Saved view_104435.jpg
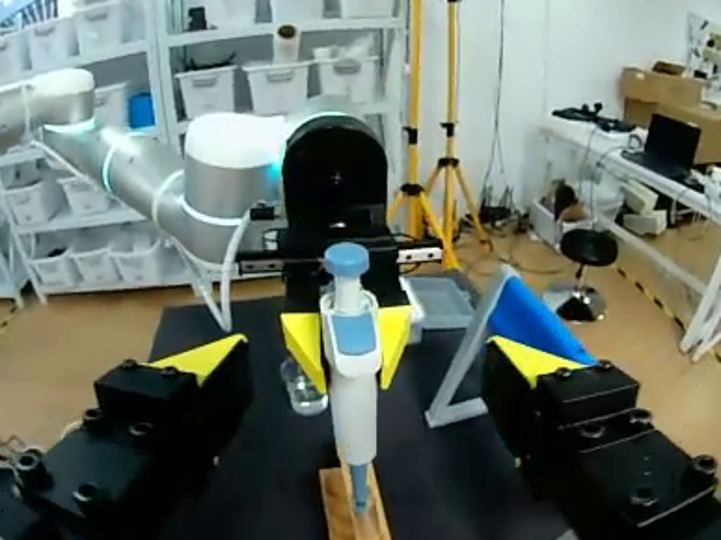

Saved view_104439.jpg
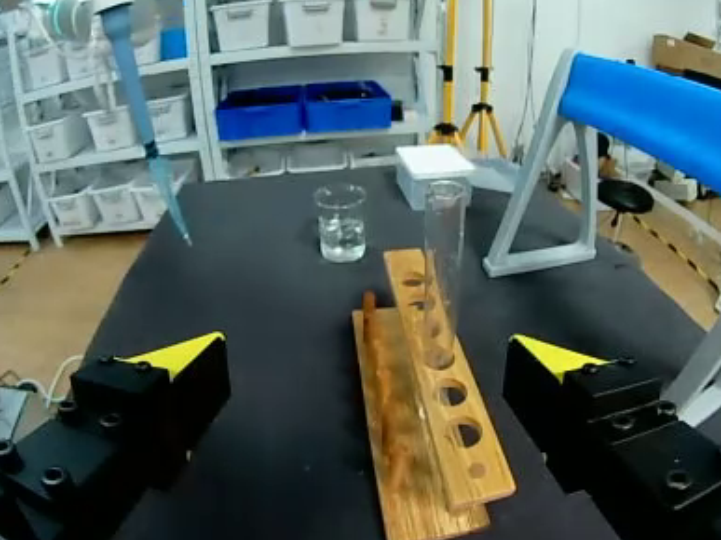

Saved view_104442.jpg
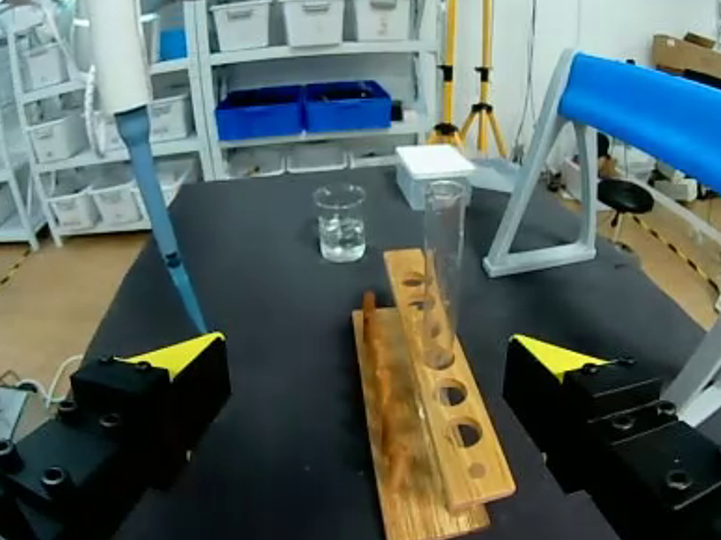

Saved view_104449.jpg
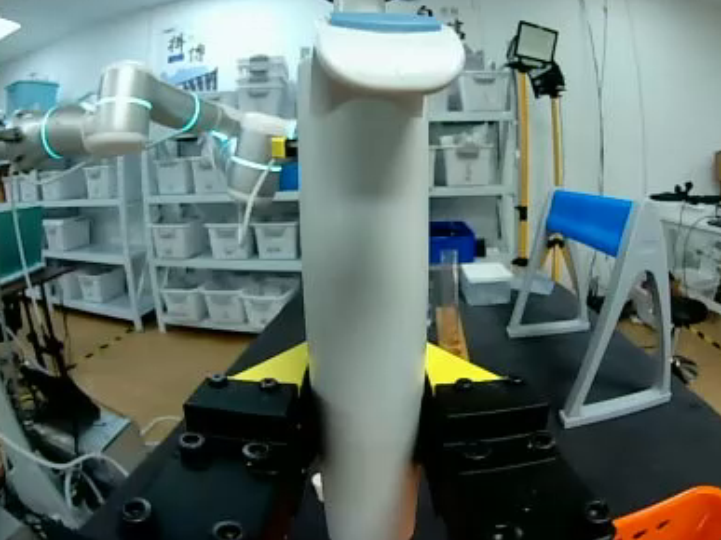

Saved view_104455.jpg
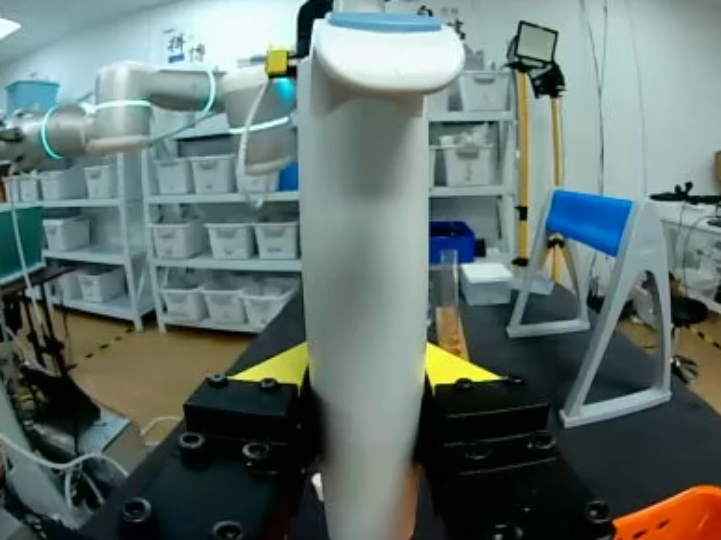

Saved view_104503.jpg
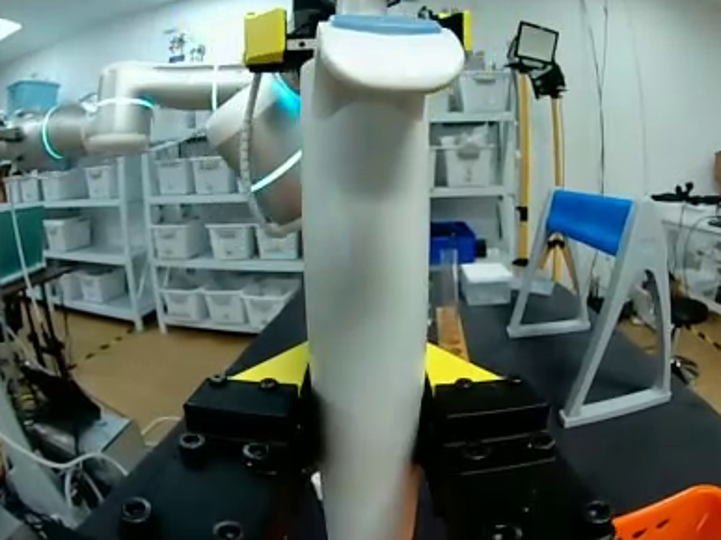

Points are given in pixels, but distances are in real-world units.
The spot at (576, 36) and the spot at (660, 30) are 0.91 meters apart.
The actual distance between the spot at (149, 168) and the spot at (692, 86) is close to 4.42 meters.
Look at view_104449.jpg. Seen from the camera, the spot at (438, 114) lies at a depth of 2.04 meters.
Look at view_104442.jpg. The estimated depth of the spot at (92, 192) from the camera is 1.77 meters.
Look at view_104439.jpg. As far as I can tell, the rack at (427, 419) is 0.22 meters from the camera.
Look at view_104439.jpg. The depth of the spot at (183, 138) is 1.80 meters.
